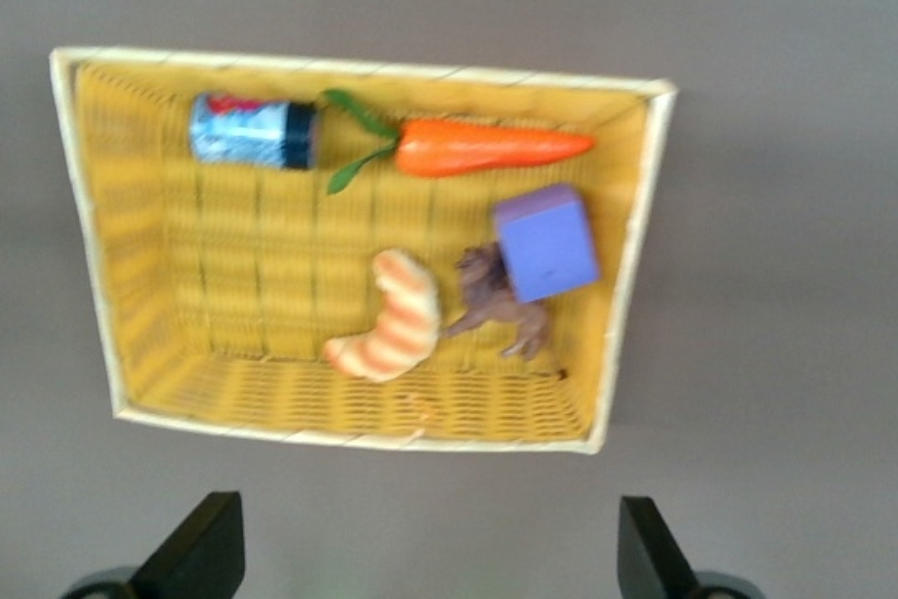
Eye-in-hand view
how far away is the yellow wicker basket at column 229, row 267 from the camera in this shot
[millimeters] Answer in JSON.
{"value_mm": 511}
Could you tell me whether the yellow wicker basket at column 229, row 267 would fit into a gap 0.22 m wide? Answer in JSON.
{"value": false}
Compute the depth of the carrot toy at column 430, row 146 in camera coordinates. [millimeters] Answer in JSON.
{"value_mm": 444}
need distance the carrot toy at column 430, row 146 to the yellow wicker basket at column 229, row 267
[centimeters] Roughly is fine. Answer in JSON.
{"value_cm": 20}
